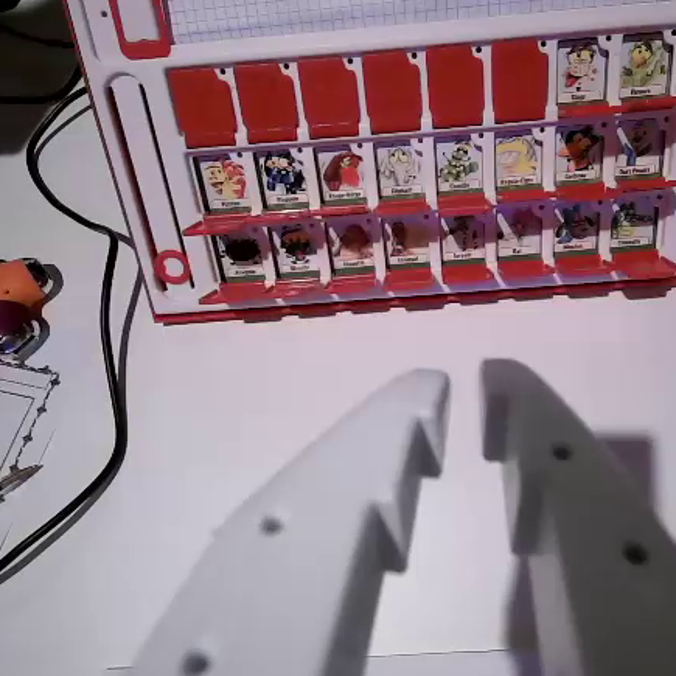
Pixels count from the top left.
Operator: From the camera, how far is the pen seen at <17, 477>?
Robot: The distance from the camera to the pen seen at <17, 477> is 28.6 cm.
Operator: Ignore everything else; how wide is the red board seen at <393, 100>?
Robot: The physical width of the red board seen at <393, 100> comes out to 2.8 cm.
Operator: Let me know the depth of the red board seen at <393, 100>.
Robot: Looking through the camera, the red board seen at <393, 100> is about 26.8 cm away.
